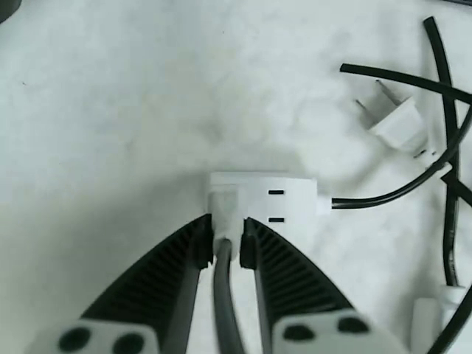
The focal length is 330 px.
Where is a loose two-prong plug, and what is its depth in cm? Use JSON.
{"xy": [394, 122], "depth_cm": 16.0}
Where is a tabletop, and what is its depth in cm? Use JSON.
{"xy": [96, 110], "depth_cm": 16.2}
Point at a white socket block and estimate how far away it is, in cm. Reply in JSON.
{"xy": [280, 188], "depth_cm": 15.4}
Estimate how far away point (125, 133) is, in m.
0.162
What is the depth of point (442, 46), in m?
0.164
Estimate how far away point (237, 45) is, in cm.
16.7
